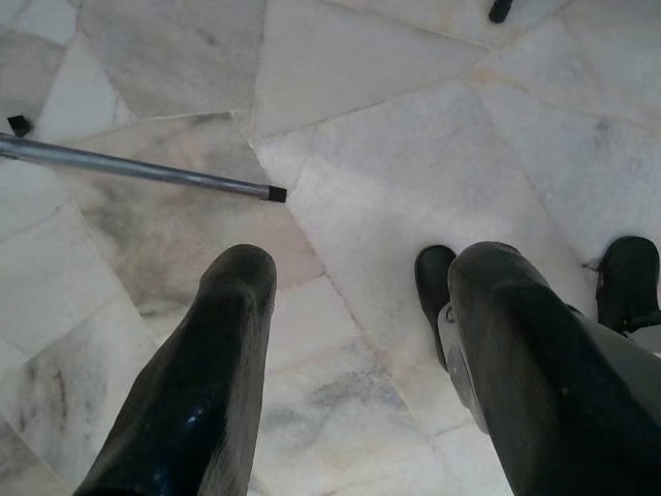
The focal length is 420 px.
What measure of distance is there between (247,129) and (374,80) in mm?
198

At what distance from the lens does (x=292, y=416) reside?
63.1cm

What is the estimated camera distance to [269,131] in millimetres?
606

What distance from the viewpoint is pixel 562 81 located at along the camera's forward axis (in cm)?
56.7

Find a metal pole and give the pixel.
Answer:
(135, 171)

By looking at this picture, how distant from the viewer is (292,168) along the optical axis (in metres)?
0.607

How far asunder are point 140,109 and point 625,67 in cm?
69.6

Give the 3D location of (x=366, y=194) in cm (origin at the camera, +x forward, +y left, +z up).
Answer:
(60.3, -4.9, 7.8)

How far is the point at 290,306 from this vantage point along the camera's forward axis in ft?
2.037

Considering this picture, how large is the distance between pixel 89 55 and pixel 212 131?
0.760 feet

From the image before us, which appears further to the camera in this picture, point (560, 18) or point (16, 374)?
point (16, 374)

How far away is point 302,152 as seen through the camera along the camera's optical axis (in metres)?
0.605

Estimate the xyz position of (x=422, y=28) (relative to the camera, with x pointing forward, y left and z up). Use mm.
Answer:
(578, -127, 310)

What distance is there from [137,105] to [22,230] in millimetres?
283

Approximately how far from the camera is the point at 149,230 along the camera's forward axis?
63.3 cm

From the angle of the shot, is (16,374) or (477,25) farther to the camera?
(16,374)

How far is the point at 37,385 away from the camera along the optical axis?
2.222 ft
